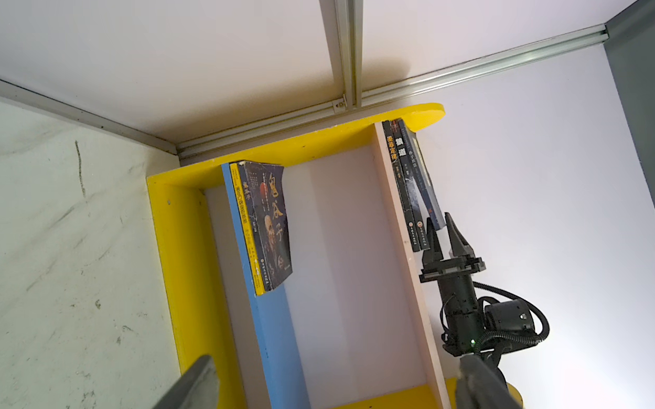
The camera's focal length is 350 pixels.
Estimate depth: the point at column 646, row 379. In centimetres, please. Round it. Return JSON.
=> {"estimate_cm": 71}
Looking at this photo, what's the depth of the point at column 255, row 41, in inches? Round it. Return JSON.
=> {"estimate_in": 18}
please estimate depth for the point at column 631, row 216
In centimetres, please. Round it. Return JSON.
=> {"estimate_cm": 71}
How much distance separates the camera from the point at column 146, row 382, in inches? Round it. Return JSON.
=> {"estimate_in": 20}
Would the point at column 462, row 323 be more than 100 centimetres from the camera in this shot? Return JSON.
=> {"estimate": false}
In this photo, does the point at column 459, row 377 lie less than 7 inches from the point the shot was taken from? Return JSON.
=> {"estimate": true}
